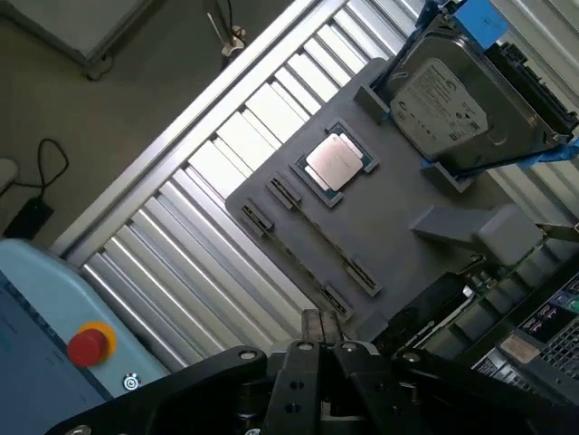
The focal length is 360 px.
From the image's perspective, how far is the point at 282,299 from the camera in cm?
35.7

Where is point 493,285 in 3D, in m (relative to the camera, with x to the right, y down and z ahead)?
(0.154, 0.048, 0.266)

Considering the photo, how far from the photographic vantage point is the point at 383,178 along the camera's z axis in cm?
34.2

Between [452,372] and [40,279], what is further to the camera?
[40,279]

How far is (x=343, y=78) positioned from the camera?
34.7cm

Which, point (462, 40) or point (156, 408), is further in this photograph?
point (462, 40)

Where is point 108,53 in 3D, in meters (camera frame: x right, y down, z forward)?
(-0.614, -0.573, 1.198)

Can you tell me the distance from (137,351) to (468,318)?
320 millimetres

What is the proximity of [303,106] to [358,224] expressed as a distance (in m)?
0.127

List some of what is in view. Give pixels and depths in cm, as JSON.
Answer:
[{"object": "red emergency-stop button", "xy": [89, 344], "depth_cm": 30.1}, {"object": "hard drive", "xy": [470, 101], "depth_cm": 22.1}, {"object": "slatted aluminium bench", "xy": [227, 149], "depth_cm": 35.6}, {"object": "silver processor", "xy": [336, 162], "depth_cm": 32.8}, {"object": "parts fixture", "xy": [389, 227], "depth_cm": 34.4}]

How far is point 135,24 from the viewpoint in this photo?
1197 mm

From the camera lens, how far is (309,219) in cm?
33.3

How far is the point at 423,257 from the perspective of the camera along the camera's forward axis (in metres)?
0.344

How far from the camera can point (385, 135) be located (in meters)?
0.340

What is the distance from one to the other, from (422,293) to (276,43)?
276 mm

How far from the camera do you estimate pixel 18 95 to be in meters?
1.227

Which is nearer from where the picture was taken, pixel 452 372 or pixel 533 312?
pixel 452 372

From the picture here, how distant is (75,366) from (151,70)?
1.124m
